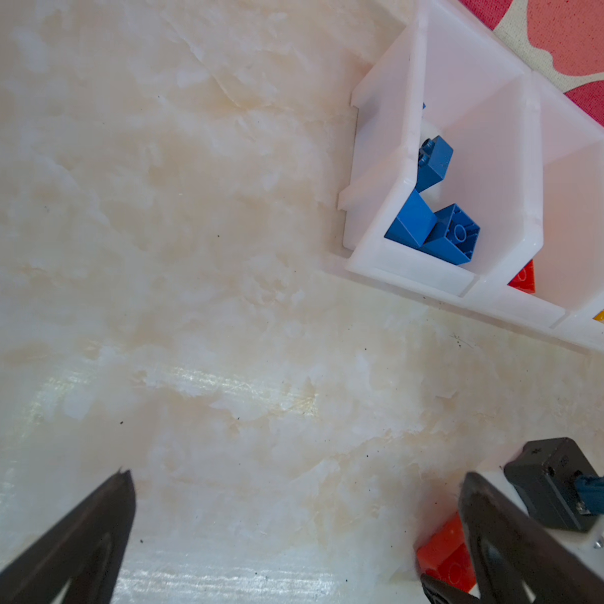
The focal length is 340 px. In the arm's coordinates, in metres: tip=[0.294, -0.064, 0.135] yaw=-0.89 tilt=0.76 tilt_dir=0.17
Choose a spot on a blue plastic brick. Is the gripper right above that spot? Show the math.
Blue plastic brick: at (452, 240)
Where the gripper would land: (206, 421)
Gap right in the image ≈ 0.177 m
Gap up in the image ≈ 0.119 m
Image right, in the arm's axes = (cos(yaw), sin(yaw)) = (cos(-0.89), sin(-0.89)) = (0.629, -0.777)
Image up, in the arm's axes = (-sin(yaw), cos(yaw)) = (0.777, 0.629)
Move = gap right · image right + gap up · image up = 0.177 · (0.629, -0.777) + 0.119 · (0.777, 0.629) = (0.204, -0.063) m
New position = tip + move = (0.294, -0.064) + (0.204, -0.063) = (0.498, -0.127) m
Length of the move = √(0.204² + (-0.063)²) = 0.214 m
Lined up (within 0.02 m)? 0.214 ≥ 0.02, so no
